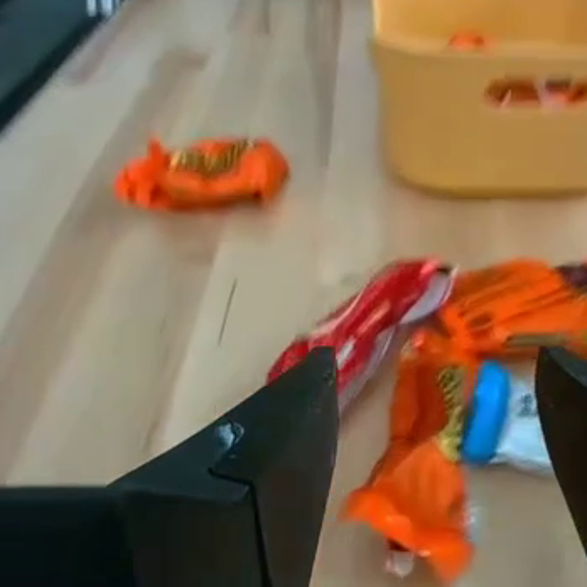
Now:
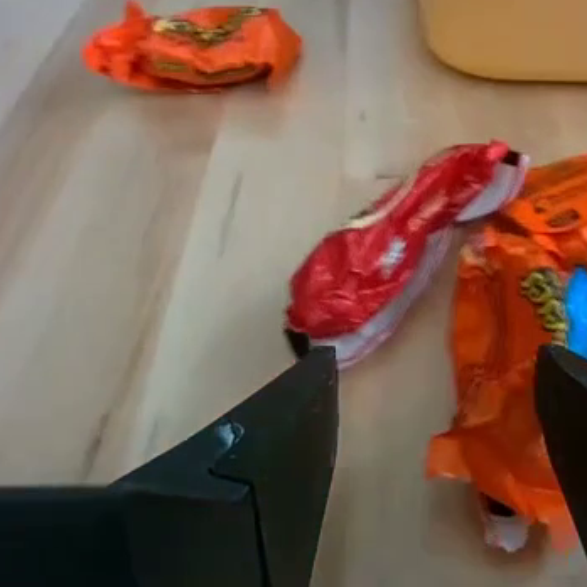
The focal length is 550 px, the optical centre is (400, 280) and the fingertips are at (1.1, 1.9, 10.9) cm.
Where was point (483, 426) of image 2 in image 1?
[396, 482]
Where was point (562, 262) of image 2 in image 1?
[476, 356]
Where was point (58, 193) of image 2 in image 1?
[94, 300]
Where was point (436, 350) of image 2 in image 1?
[379, 425]
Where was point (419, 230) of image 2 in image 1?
[367, 331]
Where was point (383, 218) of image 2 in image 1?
[339, 323]
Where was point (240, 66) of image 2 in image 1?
[236, 193]
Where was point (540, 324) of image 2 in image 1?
[447, 408]
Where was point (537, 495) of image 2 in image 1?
[425, 534]
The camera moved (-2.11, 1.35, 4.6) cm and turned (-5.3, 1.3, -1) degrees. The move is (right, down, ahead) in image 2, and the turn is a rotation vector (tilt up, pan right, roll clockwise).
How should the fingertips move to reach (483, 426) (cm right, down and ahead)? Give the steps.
In image 1: (396, 482)
Lens distortion: small
With the camera's turn undone = (396, 482) rotated by (5.3, -1.3, 1) degrees = (381, 426)
Disparity in x = 381 - 483 = -102 px
Pixels from centre = 381 - 400 = -19 px
Depth = (focal length × move right - pixels from centre × move ahead) / disparity = (550 × (-2.11) - (-19) × 4.6) / (-102) = (-1160.5 - (-87.4)) / (-102) = -1073.1 / (-102) = 10.5 cm
Right of the camera = (x - centre x) × depth / focal length = (483 - 400) × 10.5 / 550 = 1.6 cm
Down from the camera = (y - centre y) × depth / focal length = (426 - 280) × 10.5 / 550 = 2.8 cm
Offset = (right, down, depth) - fingertips = (1.6, 2.8, 10.5) - (1.1, 1.9, 10.9) = (0.5, 0.9, -0.4) cm
If I closed now, would that point be between the fingertips? yes
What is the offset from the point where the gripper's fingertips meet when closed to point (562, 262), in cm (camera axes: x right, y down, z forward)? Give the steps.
In image 1: (476, 356)
Lens distortion: small
With the camera's turn undone = (476, 356) rotated by (5.3, -1.3, 1) degrees = (462, 306)
Disparity in x = 462 - 562 = -100 px
Pixels from centre = 462 - 400 = 62 px
Depth = (focal length × move right - pixels from centre × move ahead) / disparity = (550 × (-2.11) - 62 × 4.6) / (-100) = (-1160.5 - 285.2) / (-100) = -1445.7 / (-100) = 14.5 cm
Right of the camera = (x - centre x) × depth / focal length = (562 - 400) × 14.5 / 550 = 4.3 cm
Down from the camera = (y - centre y) × depth / focal length = (262 - 280) × 14.5 / 550 = -0.5 cm
Offset = (right, down, depth) - fingertips = (4.3, -0.5, 14.5) - (1.1, 1.9, 10.9) = (3.2, -2.4, 3.6) cm
If I closed now, would that point be between the fingertips? no
